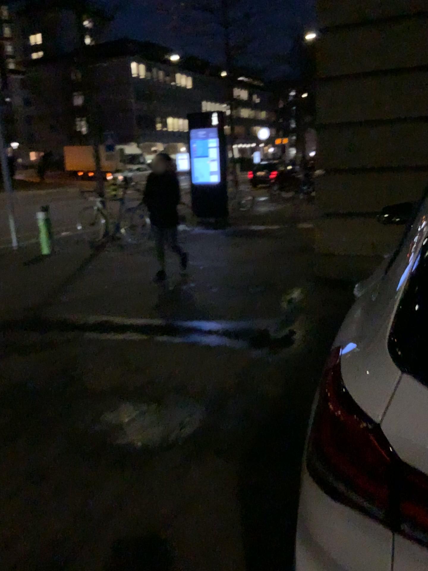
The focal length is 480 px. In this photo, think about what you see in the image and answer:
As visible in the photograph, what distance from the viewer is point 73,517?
6.64 feet

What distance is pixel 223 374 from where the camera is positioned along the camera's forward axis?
3.36 meters

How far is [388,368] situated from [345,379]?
0.32 ft

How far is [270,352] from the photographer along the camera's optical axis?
375 cm

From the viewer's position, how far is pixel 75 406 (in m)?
2.93

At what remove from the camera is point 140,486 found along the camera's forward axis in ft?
7.24

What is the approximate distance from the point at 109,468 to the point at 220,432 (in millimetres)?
629

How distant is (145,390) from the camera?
10.3 ft

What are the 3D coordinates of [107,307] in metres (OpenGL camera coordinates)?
(-1.07, -0.29, -4.84)

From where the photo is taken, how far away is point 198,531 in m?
1.93

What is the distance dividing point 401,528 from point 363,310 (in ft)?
1.61

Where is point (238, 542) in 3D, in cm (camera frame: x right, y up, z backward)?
(10, -103, -187)

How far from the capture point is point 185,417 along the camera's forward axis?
2799 mm

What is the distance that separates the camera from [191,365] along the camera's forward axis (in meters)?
3.51

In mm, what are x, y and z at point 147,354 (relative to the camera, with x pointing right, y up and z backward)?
(-512, -586, -3713)
